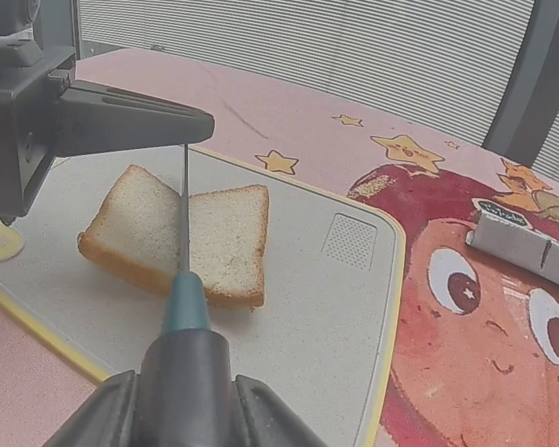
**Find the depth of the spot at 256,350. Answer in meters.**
0.161

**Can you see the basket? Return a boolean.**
false

